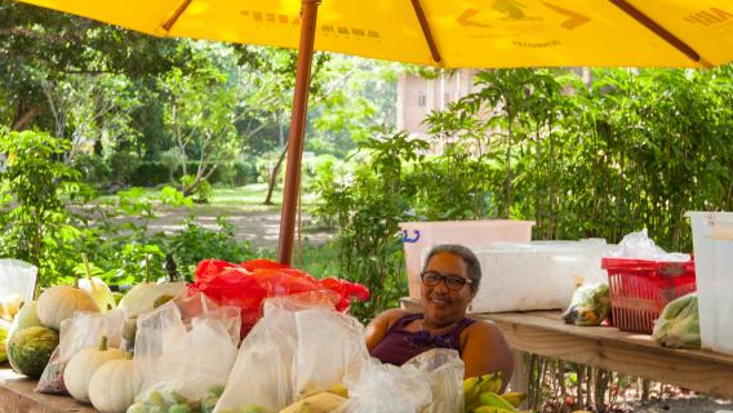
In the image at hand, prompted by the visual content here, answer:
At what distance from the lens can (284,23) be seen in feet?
17.5

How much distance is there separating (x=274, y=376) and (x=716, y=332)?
6.60 ft

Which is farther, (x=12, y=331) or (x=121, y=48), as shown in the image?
(x=121, y=48)

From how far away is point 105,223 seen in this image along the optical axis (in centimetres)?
807

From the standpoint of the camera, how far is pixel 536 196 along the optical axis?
6.94 meters

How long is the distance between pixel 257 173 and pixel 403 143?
44.7m

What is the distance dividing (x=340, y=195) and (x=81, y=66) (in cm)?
879

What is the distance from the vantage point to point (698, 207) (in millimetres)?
6962

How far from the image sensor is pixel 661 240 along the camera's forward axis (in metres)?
7.06

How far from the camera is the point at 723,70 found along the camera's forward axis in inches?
291

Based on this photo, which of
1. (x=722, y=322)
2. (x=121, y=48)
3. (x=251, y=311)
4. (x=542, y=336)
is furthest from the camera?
(x=121, y=48)

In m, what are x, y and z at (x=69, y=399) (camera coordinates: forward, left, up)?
(3.04, 0.88, -0.57)

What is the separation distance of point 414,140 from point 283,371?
4884 mm

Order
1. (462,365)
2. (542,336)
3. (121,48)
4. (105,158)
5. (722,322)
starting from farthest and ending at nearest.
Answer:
(105,158), (121,48), (542,336), (722,322), (462,365)

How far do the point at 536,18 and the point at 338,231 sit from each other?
9.90 ft

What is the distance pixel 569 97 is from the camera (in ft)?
22.7

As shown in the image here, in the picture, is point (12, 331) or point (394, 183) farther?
point (394, 183)

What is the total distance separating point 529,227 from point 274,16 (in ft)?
5.66

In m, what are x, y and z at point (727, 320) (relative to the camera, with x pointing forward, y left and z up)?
(3.85, -1.28, -0.40)

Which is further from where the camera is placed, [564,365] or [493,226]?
[564,365]

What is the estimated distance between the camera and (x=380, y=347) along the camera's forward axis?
4259mm

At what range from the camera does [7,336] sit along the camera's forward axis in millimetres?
3503

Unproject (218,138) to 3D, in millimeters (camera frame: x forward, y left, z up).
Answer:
(30674, 4389, 2011)
